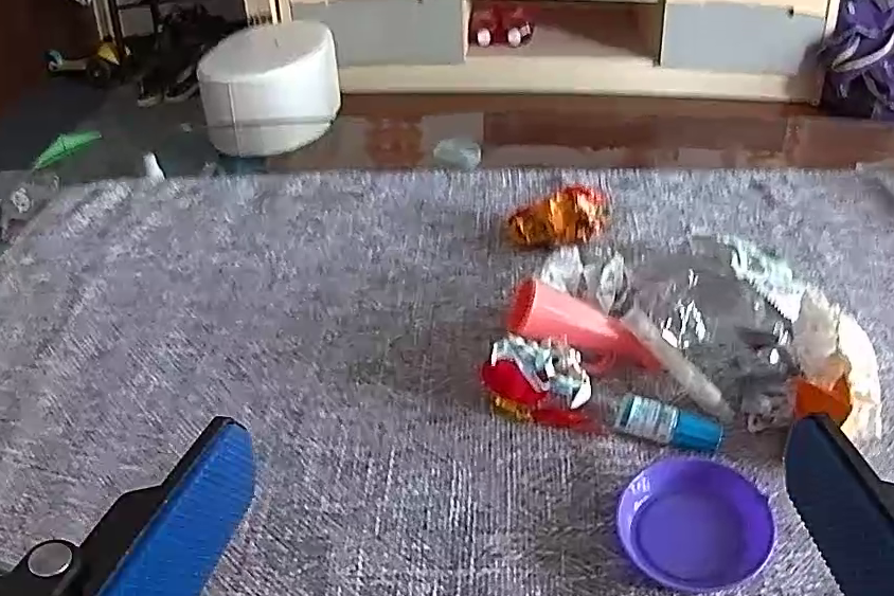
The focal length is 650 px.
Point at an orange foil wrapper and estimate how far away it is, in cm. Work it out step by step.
Position in the image: (556, 215)
Edges: (504, 227), (607, 208)
Size in the image = √((607 − 504)² + (227 − 208)²) = 105 px
Actual size ≈ 7.5 cm
Distance from the camera = focal length × actual size ÷ size in the image = 650 × 7.5 ÷ 105 = 46.4 cm
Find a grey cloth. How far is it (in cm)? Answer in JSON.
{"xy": [270, 319], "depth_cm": 40.9}
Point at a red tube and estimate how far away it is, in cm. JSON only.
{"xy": [567, 321], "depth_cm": 34.8}
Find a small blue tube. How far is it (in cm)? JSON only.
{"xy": [667, 427], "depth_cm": 32.4}
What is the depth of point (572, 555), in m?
0.279
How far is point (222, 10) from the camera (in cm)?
181.9
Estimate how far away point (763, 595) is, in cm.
25.6
